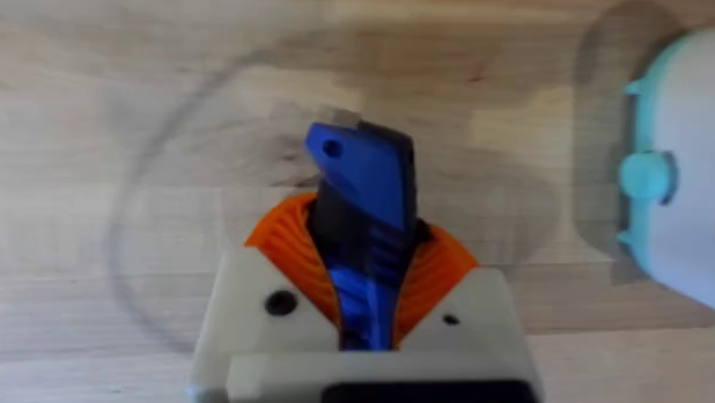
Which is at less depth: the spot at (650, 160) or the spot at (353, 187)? spot at (353, 187)
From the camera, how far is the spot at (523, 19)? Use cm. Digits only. 22.0
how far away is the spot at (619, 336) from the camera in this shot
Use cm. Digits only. 26.8
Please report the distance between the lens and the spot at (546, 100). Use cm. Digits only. 23.1
